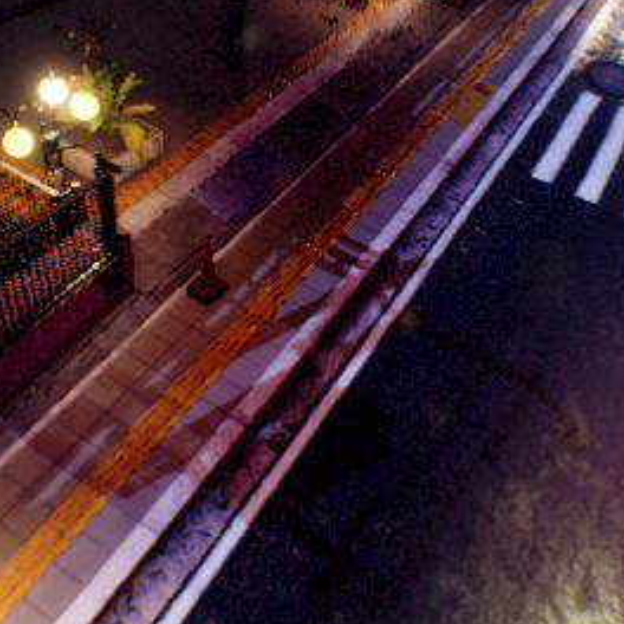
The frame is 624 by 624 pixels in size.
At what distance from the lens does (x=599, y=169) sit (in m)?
12.2

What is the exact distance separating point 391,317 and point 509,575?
3260 mm

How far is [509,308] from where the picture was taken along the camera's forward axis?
32.8 ft

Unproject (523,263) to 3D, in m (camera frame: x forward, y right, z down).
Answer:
(10.55, 2.99, -0.73)

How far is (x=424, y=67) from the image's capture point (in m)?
13.3

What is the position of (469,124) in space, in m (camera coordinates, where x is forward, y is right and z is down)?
(12.25, 2.65, -3.19)

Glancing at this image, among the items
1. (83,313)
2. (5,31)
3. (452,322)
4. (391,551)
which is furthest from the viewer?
(5,31)

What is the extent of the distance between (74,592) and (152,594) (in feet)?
2.22

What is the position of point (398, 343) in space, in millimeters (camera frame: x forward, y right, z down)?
(9419, 1078, 330)

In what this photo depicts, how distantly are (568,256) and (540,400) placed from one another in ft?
8.71

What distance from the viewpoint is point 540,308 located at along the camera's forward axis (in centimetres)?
1004

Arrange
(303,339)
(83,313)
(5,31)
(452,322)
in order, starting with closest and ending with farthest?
(83,313), (303,339), (452,322), (5,31)

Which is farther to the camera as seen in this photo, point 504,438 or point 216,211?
point 216,211

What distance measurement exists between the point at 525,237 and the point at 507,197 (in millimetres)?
881

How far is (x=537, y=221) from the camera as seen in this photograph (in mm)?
11174

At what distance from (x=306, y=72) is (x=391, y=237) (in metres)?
3.88

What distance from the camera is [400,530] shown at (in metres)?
7.93

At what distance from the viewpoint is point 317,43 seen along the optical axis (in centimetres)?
1307

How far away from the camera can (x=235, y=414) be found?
8.31 metres

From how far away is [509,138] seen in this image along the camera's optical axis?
491 inches

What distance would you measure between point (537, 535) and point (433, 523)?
1.08 metres

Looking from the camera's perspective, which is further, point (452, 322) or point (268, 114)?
point (268, 114)

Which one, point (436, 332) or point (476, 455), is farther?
point (436, 332)
